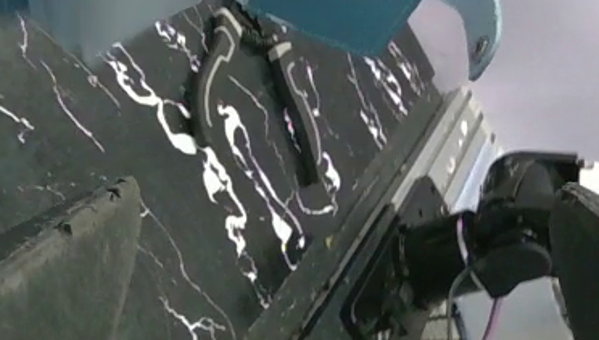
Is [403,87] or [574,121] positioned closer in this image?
[403,87]

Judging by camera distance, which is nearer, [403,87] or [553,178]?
[553,178]

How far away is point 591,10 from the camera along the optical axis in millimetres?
666

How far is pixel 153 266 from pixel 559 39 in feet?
1.673

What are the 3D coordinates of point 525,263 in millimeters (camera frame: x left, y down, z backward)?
(-151, 62, -457)

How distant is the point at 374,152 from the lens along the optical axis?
580 millimetres

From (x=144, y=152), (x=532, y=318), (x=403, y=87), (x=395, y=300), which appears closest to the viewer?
(x=144, y=152)

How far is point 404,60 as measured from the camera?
0.682 m

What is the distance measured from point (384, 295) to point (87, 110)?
254mm

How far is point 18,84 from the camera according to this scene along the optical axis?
33.7 centimetres

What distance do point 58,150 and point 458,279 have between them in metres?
0.294

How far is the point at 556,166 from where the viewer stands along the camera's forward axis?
0.483 meters

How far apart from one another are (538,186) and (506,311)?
0.247m

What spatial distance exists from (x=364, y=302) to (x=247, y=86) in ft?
0.554

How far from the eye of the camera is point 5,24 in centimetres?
34.4

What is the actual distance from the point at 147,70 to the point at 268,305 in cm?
15.5

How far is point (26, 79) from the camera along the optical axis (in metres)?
0.340

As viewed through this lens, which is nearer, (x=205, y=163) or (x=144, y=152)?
(x=144, y=152)

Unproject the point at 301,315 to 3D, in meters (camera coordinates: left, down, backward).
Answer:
(-0.003, 0.090, -0.446)

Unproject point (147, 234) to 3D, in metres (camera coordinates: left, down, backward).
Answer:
(0.077, 0.033, -0.370)

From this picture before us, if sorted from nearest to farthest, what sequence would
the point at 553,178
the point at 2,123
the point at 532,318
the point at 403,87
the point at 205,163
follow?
the point at 2,123 → the point at 205,163 → the point at 553,178 → the point at 403,87 → the point at 532,318

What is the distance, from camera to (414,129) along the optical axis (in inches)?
25.83

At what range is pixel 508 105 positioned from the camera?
76.1 cm
